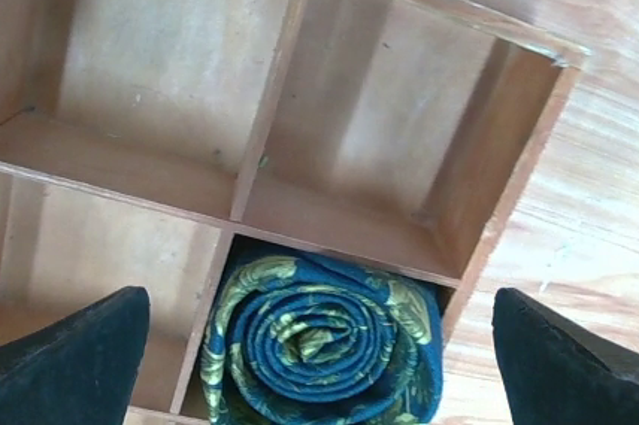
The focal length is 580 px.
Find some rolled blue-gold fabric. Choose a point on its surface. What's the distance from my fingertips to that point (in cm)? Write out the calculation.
Where the fingertips would meet: pixel (318, 303), depth ~ 14.9 cm
Rolled blue-gold fabric: pixel (326, 360), depth ~ 22.3 cm
Ahead = object depth - fingertip depth = 22.3 - 14.9 = 7.4 cm
Right of the fingertips ~ 0.0 cm
Down from the fingertips ~ 3.1 cm
Total distance = sqrt(ahead**2 + right**2 + down**2) = sqrt(7.4**2 + 0.0**2 + 3.1**2) = 8.0 cm
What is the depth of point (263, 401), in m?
0.215
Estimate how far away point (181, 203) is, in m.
0.185
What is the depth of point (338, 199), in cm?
23.3
